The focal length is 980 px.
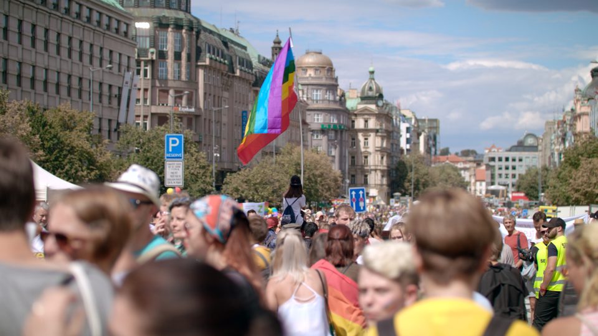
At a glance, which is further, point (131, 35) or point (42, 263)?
point (131, 35)

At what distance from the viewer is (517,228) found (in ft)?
75.2

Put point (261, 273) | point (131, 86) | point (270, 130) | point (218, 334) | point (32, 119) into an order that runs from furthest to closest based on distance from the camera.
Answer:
point (131, 86)
point (32, 119)
point (270, 130)
point (261, 273)
point (218, 334)

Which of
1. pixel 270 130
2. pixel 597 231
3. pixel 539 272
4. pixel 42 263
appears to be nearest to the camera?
pixel 42 263

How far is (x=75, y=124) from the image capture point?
155ft

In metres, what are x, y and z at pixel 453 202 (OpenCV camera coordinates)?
(0.60, 0.13, 3.82)

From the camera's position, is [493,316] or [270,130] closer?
[493,316]

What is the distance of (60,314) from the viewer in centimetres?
310

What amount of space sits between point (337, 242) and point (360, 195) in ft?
66.0

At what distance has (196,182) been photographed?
6100 centimetres

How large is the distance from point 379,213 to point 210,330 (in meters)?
72.7

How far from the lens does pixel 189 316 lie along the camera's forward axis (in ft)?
8.72

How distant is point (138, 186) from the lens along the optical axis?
216 inches

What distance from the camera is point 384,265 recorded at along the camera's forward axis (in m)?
4.41

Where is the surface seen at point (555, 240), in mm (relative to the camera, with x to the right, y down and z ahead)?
(3203, 904, 12188)

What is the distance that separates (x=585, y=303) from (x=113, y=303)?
2.24 metres

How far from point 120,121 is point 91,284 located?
6810cm

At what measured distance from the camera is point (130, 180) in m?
5.52

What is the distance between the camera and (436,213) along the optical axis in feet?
12.4

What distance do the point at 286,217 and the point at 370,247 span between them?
985 centimetres

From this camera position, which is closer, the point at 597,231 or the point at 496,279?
the point at 597,231

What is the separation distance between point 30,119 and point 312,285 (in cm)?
3966

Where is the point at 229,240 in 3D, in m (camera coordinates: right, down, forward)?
(-0.39, 0.41, 5.53)
